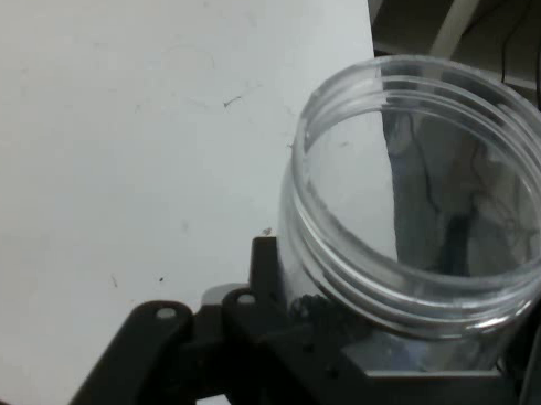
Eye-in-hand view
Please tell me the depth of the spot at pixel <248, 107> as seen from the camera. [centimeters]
59.0 centimeters.
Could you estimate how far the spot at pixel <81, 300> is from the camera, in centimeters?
43.4 centimeters.
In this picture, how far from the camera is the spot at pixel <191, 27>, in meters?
0.643 meters.
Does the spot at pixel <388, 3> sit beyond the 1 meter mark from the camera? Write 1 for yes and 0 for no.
1
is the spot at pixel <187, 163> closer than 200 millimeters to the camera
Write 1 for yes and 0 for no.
0
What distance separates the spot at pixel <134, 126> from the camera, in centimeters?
54.1 centimeters.
